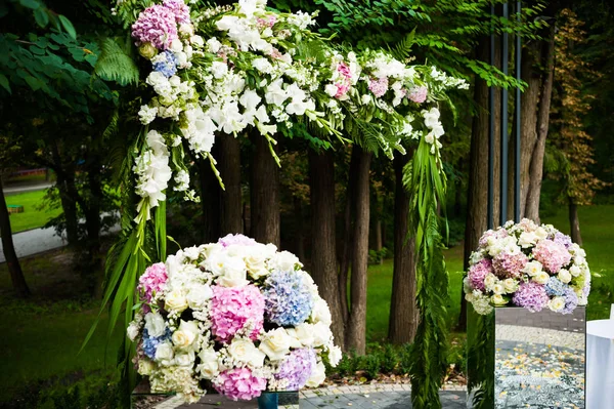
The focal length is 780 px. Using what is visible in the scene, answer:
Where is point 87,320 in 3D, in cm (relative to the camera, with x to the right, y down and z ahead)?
(-430, 226, 1532)

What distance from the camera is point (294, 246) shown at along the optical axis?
722 inches

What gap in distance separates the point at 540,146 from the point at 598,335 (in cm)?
714

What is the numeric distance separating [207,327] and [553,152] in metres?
14.4

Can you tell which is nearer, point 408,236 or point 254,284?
point 254,284

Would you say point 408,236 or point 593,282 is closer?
point 408,236

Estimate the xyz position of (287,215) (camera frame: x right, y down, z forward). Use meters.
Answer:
(-0.47, 0.26, 18.34)

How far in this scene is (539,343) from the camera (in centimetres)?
508

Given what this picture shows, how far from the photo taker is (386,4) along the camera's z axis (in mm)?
7211

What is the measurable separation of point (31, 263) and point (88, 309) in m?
4.86

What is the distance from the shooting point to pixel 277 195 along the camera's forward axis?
8945mm

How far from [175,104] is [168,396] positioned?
4.62ft

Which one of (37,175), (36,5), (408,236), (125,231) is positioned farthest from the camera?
(37,175)

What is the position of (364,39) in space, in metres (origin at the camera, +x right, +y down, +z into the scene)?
(0.54, -1.53, 7.29)

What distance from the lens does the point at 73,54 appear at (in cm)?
524

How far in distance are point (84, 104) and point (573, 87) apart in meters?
14.5

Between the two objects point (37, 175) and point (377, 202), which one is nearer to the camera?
point (377, 202)

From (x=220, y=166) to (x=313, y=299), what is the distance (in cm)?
573

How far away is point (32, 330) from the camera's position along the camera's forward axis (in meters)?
14.9

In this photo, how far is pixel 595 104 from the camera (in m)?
21.4

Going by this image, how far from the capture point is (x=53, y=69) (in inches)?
204

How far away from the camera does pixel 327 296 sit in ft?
31.4

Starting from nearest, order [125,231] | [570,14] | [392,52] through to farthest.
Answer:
[125,231], [392,52], [570,14]
